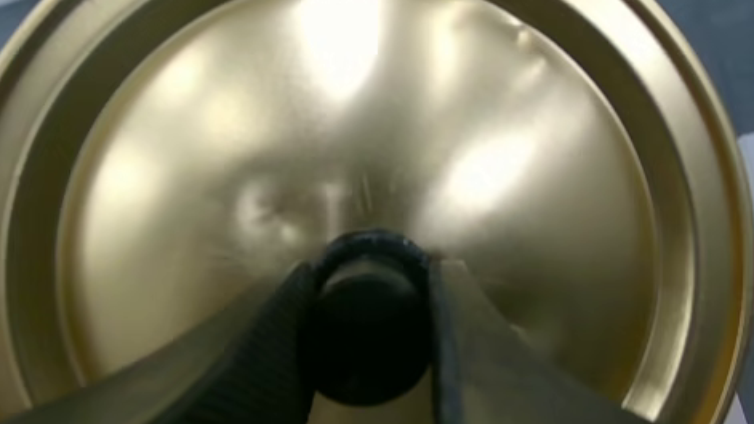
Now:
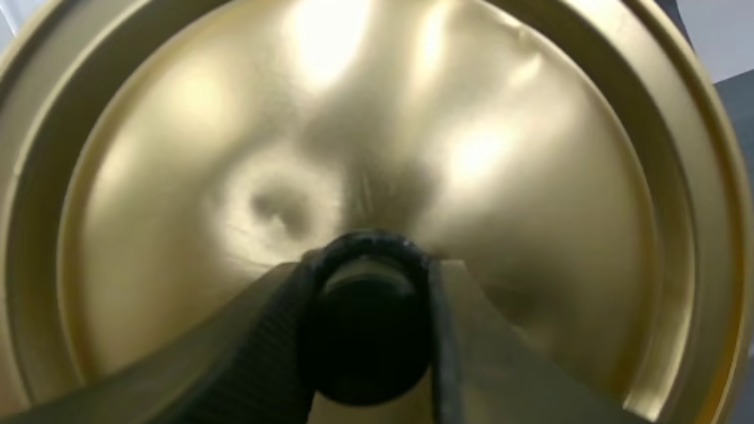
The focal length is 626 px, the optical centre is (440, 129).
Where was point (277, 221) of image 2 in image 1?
moved
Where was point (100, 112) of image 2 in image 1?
moved
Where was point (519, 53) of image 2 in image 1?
moved
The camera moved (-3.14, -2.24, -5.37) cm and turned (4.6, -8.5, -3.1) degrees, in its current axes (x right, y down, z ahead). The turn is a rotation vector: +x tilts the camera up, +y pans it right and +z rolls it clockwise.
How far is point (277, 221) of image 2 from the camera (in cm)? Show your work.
Match in image 1: it moved, so can't triangulate
Estimated depth: about 14.9 cm
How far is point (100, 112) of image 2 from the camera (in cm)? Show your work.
Match in image 1: it moved, so can't triangulate
Estimated depth: about 14.7 cm
